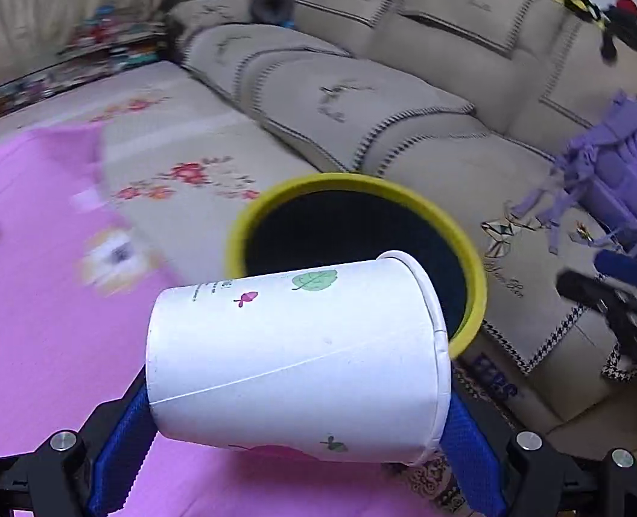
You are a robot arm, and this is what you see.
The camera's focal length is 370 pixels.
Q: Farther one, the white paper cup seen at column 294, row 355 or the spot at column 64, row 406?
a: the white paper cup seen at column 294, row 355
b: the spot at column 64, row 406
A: b
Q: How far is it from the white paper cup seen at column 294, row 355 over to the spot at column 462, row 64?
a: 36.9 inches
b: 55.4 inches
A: b
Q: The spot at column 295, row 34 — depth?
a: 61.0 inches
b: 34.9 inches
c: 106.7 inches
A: a
